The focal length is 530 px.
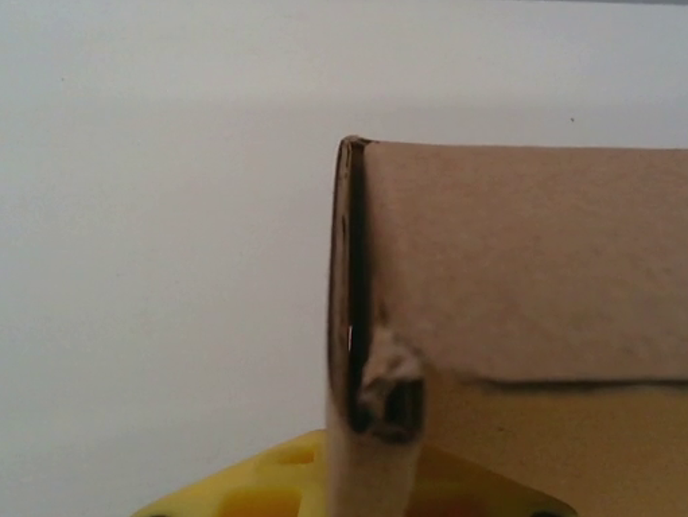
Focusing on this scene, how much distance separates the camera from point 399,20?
365 millimetres

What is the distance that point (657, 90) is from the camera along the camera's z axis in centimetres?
37.0

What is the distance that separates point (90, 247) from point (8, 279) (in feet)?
0.123

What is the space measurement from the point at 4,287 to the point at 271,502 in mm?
223

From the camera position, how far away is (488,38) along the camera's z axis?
14.55 inches

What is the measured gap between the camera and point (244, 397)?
23.2 cm

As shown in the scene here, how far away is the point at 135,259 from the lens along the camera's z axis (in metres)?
0.255

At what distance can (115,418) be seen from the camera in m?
0.221

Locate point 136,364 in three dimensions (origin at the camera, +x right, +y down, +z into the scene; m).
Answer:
(-0.091, 0.047, 0.232)

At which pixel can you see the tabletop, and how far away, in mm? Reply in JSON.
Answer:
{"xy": [125, 206], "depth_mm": 268}

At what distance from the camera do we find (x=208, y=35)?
13.10 inches

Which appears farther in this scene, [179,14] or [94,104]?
[179,14]

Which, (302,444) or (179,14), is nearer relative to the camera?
(302,444)

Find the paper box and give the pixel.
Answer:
(570,286)

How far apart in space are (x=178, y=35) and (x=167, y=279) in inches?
6.64

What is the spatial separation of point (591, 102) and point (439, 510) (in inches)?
13.80

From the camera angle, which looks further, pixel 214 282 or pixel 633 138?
pixel 633 138

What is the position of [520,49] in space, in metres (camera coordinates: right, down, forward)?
(0.125, -0.148, 0.370)

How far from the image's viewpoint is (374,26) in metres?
0.359
